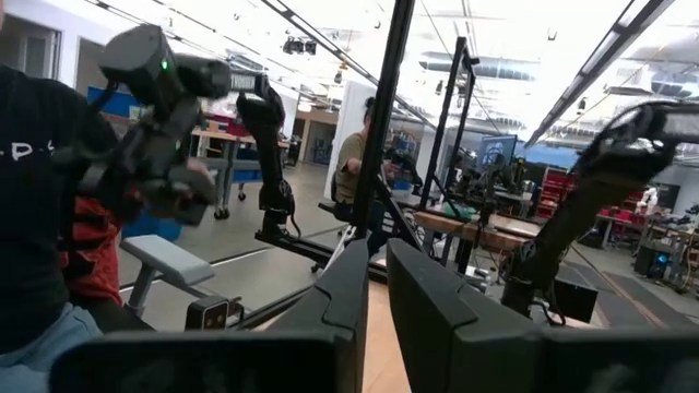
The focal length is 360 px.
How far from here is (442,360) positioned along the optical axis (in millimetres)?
67

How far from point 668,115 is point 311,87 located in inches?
215.34

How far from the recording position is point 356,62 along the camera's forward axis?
5.244 m

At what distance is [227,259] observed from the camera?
3020 mm

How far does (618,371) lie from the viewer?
3.3 cm

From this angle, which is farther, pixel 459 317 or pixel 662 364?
pixel 459 317

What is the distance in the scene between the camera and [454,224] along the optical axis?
2.104m

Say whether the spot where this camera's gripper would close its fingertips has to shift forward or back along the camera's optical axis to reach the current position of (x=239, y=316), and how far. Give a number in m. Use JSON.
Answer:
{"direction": "forward", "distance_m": 0.395}

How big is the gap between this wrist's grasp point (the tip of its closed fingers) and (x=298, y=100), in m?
5.760

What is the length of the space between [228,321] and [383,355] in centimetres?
22.2

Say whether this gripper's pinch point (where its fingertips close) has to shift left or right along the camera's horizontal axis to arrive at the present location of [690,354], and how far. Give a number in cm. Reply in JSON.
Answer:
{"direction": "right", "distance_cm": 2.3}

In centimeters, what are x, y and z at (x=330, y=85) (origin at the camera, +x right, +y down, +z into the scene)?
(-27.8, -169.8, 551.7)

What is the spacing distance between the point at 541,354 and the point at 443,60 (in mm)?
5474

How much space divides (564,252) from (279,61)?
5501 millimetres

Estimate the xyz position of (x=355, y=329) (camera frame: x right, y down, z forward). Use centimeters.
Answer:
(0.1, 2.2, 5.8)

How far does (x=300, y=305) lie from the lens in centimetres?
6.4

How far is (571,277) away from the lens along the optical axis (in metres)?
2.483

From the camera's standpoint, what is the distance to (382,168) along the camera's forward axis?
857 mm

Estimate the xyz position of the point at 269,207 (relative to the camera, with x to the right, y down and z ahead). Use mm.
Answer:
(-204, 37, 909)

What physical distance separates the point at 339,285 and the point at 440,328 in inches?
0.84

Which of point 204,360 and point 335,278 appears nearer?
point 204,360

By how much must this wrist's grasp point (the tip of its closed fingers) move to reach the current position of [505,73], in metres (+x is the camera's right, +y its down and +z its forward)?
(2.172, -1.685, 4.729)

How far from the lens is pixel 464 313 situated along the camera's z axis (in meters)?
0.062

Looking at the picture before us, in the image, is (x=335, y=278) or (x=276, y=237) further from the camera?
(x=276, y=237)

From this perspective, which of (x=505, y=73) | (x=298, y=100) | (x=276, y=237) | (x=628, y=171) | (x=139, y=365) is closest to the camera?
(x=139, y=365)

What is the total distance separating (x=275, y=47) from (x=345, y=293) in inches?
233.31

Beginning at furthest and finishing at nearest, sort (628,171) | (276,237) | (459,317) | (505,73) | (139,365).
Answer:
(505,73) → (276,237) → (628,171) → (459,317) → (139,365)
